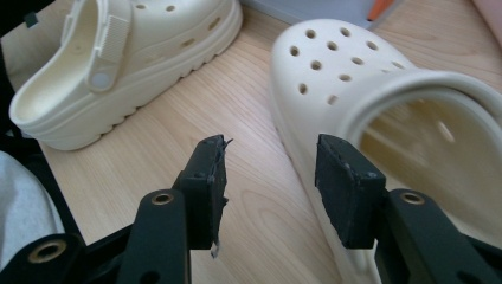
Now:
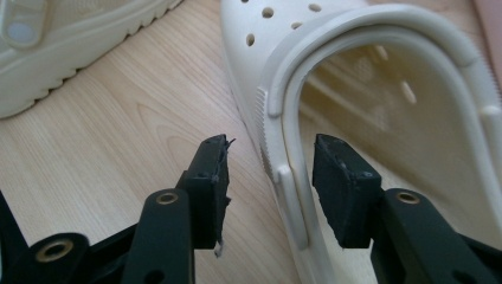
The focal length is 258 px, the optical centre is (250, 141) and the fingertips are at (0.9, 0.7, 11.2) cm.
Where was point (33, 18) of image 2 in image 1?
[111, 68]
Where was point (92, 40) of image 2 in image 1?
[152, 83]
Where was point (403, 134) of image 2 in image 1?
[442, 169]
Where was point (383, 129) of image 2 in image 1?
[422, 165]
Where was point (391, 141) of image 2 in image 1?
[431, 176]
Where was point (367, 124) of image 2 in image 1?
[407, 160]
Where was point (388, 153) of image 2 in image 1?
[430, 185]
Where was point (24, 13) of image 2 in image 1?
[105, 65]
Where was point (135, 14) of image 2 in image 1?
[188, 61]
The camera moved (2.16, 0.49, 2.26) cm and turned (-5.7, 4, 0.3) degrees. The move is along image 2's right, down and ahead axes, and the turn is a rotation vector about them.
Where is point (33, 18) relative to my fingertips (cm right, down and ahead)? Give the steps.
Same point in image 1: (111, 68)
Lens distortion: small
With the camera's turn undone = (111, 68) rotated by (5.7, -4, -0.3) degrees = (81, 36)
Shift in x = 81 - 33 = 48 px
Pixels from centre = 81 - 250 = -169 px
Depth = (focal length * move right - pixels from centre * move ahead) / shift = (258 * 2.16 - (-169) * 2.26) / 48 = (557.28 - (-381.94)) / 48 = 939.22 / 48 = 19.6 cm
Right of the camera ~ -16.6 cm
Down from the camera ~ -9.5 cm
From the fingertips = (right, down, depth) - fingertips = (-16.6, -9.5, 19.6) - (0.9, 0.7, 11.2) = (-17.5, -10.2, 8.4) cm
Between the fingers? no
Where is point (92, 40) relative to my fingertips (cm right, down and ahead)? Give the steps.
Same point in image 1: (152, 83)
Lens distortion: small
With the camera's turn undone = (152, 83) rotated by (5.7, -4, -0.3) degrees = (127, 54)
Shift in x = 127 - 92 = 35 px
Pixels from centre = 127 - 250 = -123 px
Depth = (focal length * move right - pixels from centre * move ahead) / shift = (258 * 2.16 - (-123) * 2.26) / 35 = (557.28 - (-277.98)) / 35 = 835.26 / 35 = 23.9 cm
Right of the camera = (x - centre x) * depth / focal length = (92 - 250) * 23.9 / 258 = -14.6 cm
Down from the camera = (y - centre y) * depth / focal length = (40 - 141) * 23.9 / 258 = -9.4 cm
From the fingertips = (right, down, depth) - fingertips = (-14.6, -9.4, 23.9) - (0.9, 0.7, 11.2) = (-15.5, -10.1, 12.7) cm
Between the fingers? no
